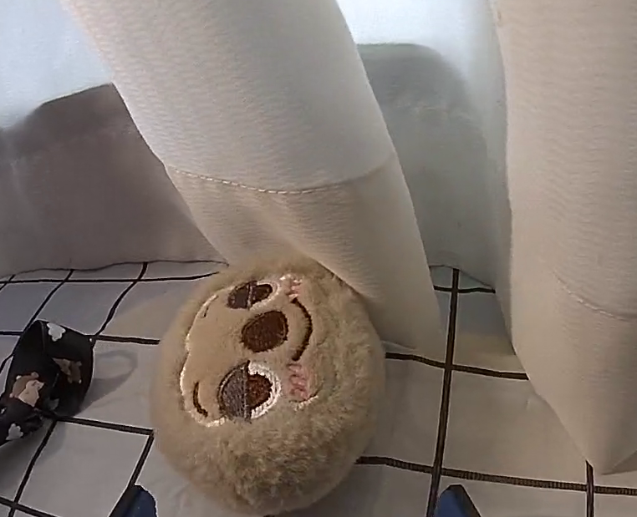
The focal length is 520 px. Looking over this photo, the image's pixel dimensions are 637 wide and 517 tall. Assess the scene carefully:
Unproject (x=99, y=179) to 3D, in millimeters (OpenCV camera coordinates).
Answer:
(-94, -38, 209)

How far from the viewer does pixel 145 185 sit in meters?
0.204

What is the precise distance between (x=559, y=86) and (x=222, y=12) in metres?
0.060

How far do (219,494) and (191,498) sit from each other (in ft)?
0.126

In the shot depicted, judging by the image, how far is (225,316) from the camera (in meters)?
0.139

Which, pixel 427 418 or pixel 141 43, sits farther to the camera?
pixel 427 418

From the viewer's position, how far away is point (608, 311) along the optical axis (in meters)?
0.095

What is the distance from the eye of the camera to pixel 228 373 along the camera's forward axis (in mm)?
126

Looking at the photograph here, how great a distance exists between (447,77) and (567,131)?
7.9 centimetres

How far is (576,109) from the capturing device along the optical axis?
76 mm

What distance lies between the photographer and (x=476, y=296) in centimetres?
18.8

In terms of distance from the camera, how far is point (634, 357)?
9.8 centimetres

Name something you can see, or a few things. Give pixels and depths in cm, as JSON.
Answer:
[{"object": "soft plush charm", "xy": [268, 393], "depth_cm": 12.4}]

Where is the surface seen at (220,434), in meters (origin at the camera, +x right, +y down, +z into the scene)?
(-0.023, 0.041, 0.115)

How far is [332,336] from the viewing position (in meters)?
0.137

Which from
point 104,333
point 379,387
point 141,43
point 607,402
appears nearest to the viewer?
point 141,43

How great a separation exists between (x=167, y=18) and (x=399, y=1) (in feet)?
0.270

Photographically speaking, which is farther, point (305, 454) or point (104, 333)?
point (104, 333)
